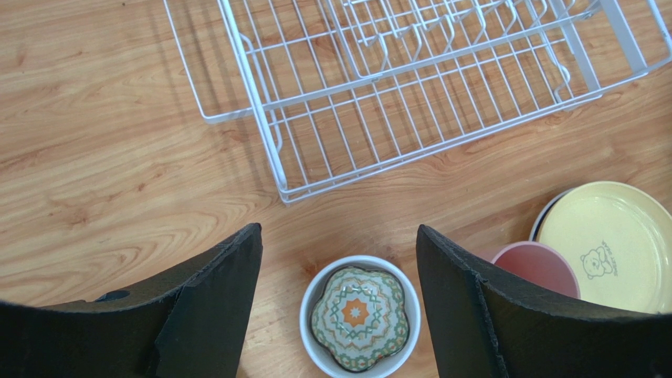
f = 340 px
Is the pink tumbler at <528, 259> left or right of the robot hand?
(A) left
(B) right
B
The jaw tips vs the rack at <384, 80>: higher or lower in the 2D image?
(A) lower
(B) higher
A
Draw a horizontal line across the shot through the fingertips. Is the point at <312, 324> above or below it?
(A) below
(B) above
A
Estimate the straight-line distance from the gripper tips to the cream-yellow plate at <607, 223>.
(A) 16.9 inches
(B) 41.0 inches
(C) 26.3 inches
A
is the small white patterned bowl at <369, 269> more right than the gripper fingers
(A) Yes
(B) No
A
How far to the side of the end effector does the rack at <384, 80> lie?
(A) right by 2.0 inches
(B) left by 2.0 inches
A
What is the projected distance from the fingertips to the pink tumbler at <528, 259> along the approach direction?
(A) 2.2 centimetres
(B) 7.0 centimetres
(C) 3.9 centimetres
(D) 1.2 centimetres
B
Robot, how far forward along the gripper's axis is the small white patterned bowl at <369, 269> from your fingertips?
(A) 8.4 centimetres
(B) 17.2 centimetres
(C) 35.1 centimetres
A
